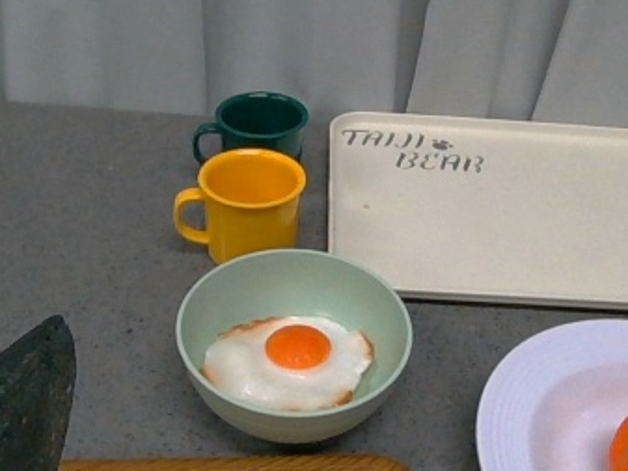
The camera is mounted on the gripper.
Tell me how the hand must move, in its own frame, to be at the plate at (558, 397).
0.135 meters right, then 0.246 meters down, then 0.241 meters forward.
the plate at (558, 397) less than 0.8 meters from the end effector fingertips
Yes.
